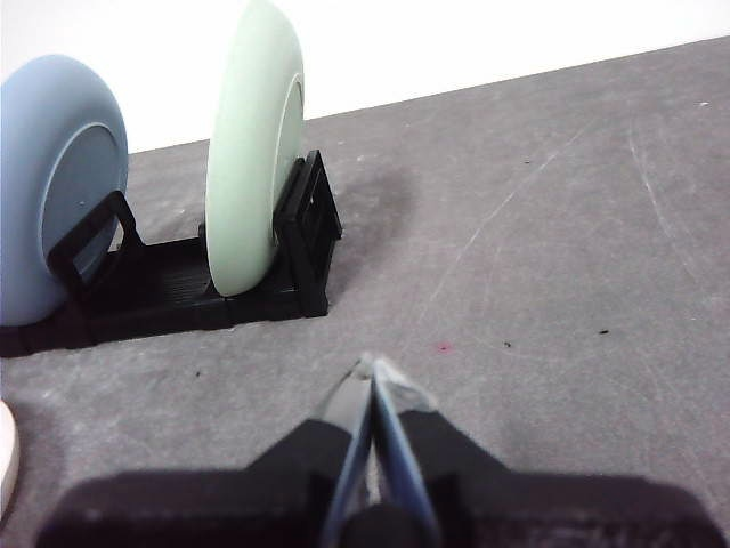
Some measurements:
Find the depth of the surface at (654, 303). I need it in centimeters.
30.0 centimeters.

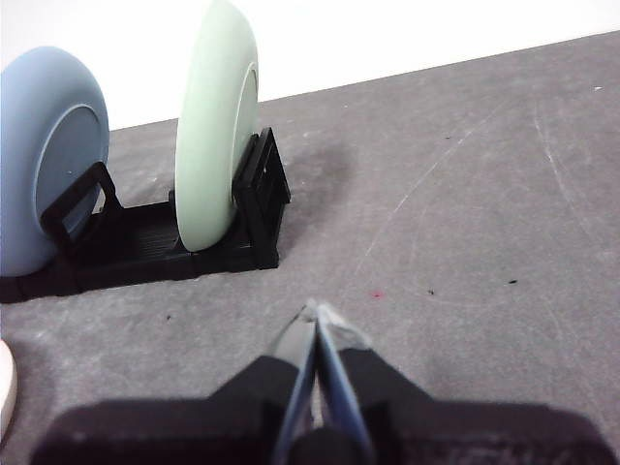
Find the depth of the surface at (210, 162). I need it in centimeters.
27.9 centimeters.

